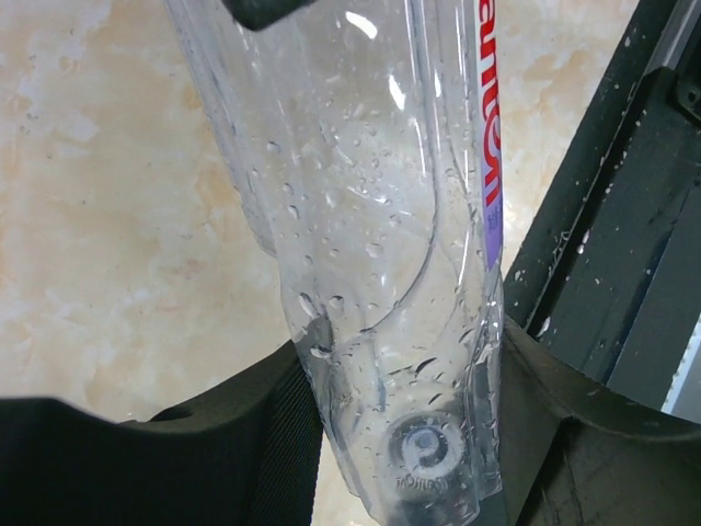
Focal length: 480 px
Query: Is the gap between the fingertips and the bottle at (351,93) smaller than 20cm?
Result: Yes
